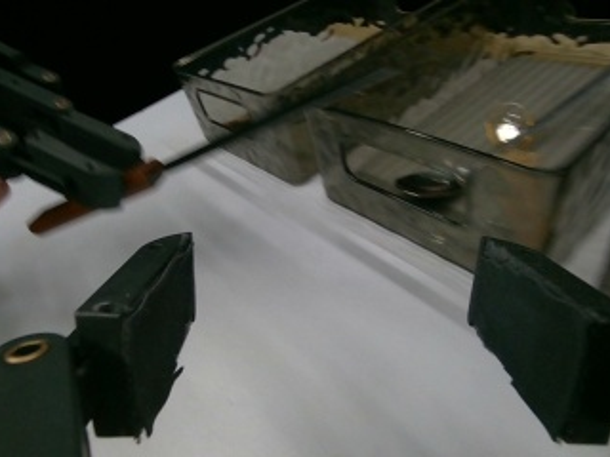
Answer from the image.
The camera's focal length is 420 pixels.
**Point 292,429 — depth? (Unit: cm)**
18.4 cm.

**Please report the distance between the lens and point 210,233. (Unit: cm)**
30.2 cm.

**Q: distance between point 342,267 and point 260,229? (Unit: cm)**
7.3 cm.

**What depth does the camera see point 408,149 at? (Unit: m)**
0.200 m.

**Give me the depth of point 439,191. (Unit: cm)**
25.7 cm.

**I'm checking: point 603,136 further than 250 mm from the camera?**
Nope.

